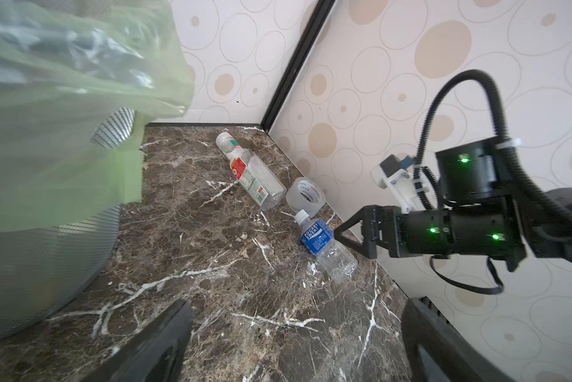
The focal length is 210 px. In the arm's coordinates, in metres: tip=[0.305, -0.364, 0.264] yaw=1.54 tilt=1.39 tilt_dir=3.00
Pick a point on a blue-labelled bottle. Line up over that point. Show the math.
Blue-labelled bottle: pixel (325, 243)
Where the gripper would land: below the image
Error right in the image ~ 0.188 m
Error up in the image ~ 0.239 m
Image right, in the arm's axes = (cos(yaw), sin(yaw)) = (cos(1.54), sin(1.54)) = (0.031, 1.000)
Image up, in the arm's axes = (-sin(yaw), cos(yaw)) = (-1.000, 0.031)
Move = error right * image right + error up * image up = 0.188 * (0.031, 1.000) + 0.239 * (-1.000, 0.031) = (-0.233, 0.195) m
New position = tip + move = (0.305, -0.364) + (-0.233, 0.195) = (0.072, -0.169) m
Length of the move = sqrt((-0.233)**2 + 0.195**2) = 0.304 m
Lined up already (within 0.02 m)? 0.304 >= 0.02, so no
